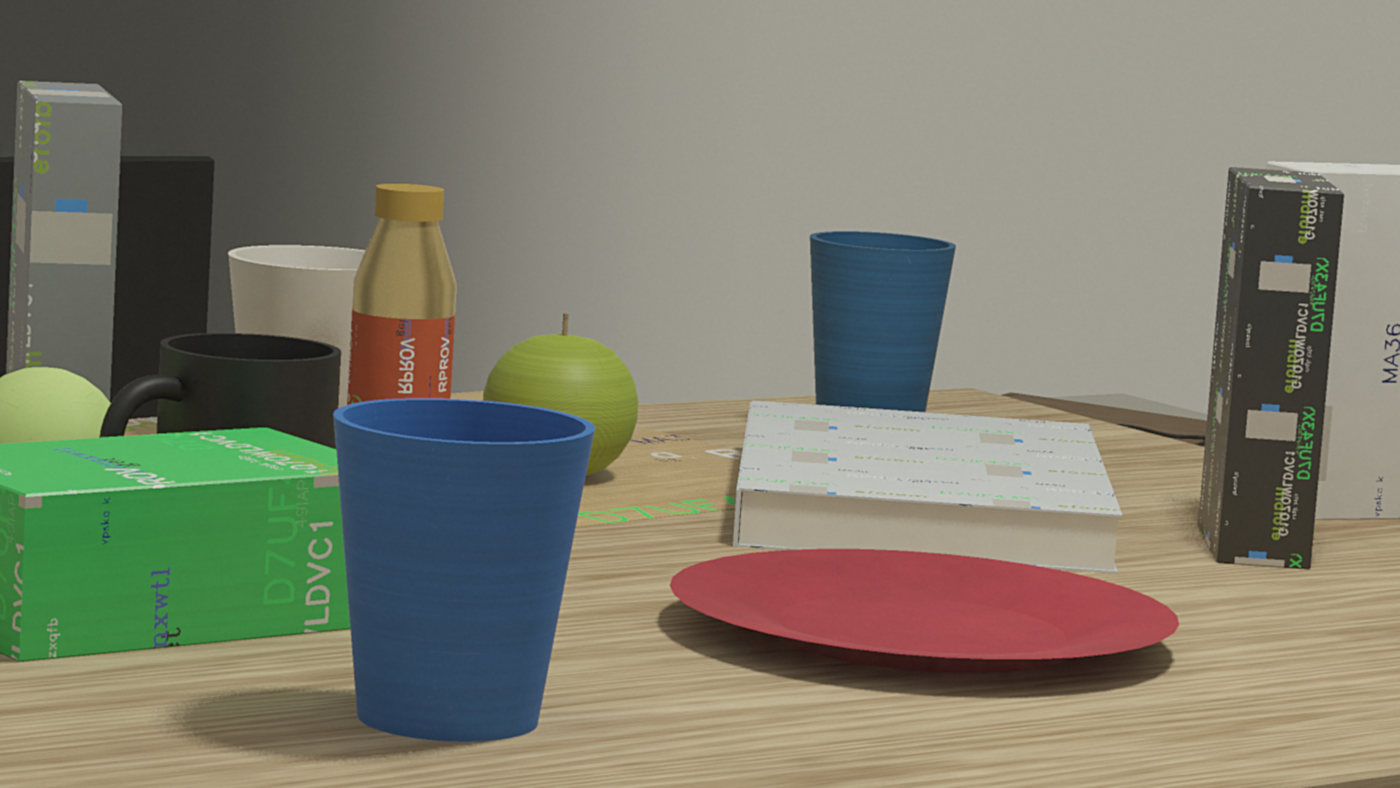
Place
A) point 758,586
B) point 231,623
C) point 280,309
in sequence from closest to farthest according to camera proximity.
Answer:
point 231,623, point 758,586, point 280,309

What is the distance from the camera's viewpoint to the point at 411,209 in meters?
1.73

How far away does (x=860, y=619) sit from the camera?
154.5 centimetres

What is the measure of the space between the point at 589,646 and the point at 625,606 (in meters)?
0.08

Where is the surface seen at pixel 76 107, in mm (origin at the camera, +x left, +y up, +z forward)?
(264, 121, 1683)

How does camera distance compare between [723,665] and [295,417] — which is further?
[295,417]

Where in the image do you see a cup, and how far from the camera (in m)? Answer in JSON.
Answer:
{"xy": [456, 559], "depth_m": 1.311}

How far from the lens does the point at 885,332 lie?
1930 millimetres

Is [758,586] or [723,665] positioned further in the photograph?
[758,586]

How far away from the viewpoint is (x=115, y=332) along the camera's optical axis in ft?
11.51

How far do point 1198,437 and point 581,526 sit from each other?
1437mm

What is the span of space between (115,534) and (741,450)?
568mm

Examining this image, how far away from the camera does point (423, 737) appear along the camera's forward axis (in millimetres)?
1329

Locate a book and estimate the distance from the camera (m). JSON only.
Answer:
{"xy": [925, 486], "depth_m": 1.723}

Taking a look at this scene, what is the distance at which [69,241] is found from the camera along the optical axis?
1.69m

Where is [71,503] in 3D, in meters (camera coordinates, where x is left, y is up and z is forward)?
(0.222, -0.039, 1.403)

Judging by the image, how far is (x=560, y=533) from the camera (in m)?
1.33

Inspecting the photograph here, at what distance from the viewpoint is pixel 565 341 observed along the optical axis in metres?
1.81

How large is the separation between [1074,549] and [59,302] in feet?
1.46
